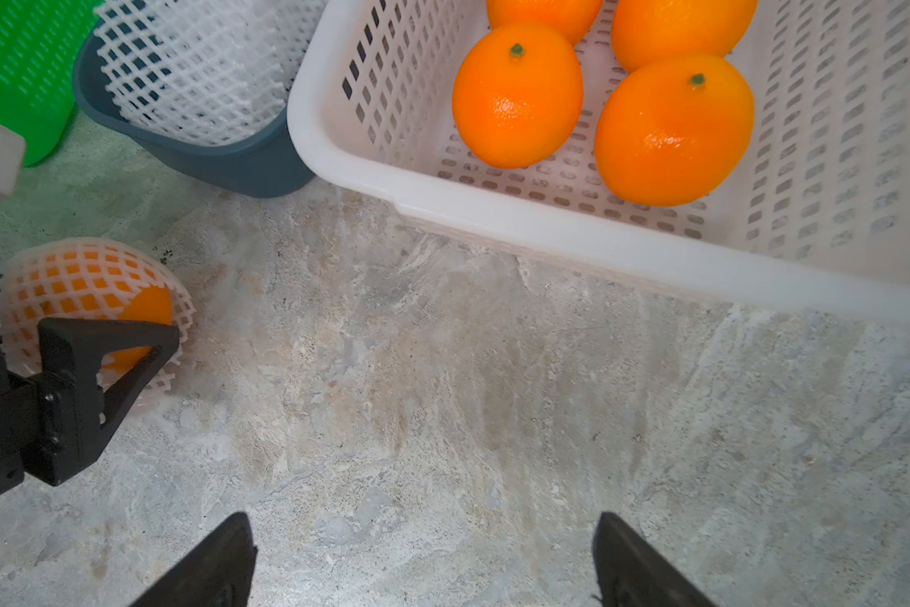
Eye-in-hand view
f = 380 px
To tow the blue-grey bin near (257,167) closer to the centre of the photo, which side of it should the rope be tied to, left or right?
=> right
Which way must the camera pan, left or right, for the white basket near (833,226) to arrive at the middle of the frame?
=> right
